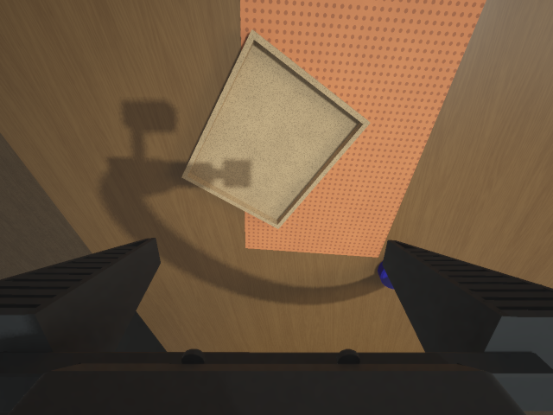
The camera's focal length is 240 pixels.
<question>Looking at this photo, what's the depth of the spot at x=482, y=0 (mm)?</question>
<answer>246 millimeters</answer>
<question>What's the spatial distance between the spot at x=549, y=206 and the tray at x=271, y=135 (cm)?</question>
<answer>45.6 centimeters</answer>
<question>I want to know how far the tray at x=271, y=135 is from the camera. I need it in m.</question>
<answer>0.330 meters</answer>
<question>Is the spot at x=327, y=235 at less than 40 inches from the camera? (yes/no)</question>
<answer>yes</answer>
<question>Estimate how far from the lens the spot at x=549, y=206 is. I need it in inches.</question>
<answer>15.0 inches</answer>
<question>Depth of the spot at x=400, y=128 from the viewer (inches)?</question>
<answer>12.6 inches</answer>
